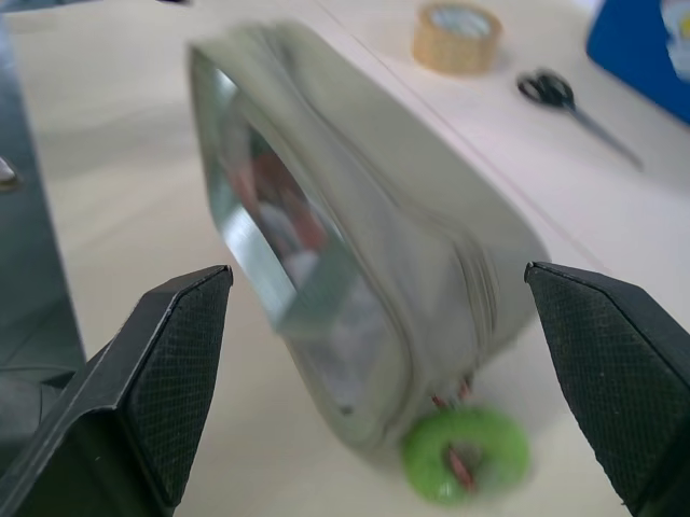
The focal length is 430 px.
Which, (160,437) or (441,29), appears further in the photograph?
(441,29)

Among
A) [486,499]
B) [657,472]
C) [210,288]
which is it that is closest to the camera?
[657,472]

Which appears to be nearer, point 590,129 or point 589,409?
point 589,409

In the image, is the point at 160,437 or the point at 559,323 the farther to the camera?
the point at 559,323

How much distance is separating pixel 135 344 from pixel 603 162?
0.501m

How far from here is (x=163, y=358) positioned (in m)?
0.065

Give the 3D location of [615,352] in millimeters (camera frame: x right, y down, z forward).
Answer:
(46, 16, 70)

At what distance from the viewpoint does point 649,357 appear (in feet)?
0.206

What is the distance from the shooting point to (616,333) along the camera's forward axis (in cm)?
7.0

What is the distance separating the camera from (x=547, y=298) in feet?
0.312

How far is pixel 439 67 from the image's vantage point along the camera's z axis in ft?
1.720

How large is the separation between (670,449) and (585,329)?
23 millimetres

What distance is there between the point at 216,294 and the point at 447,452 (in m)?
0.198

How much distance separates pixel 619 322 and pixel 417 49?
1.779ft

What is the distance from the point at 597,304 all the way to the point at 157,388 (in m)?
0.076

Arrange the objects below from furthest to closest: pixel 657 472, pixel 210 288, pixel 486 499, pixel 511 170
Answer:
pixel 511 170 > pixel 486 499 > pixel 210 288 > pixel 657 472

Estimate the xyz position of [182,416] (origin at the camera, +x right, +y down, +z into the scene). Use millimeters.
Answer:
(-26, 26, 70)

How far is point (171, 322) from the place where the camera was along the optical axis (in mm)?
70

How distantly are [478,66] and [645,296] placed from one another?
53.0 centimetres

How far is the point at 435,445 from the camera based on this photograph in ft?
0.782

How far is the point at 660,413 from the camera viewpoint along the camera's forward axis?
0.198 feet

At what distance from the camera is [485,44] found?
51.5 cm

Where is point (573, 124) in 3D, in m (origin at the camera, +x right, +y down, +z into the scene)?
(0.266, -0.153, 0.480)
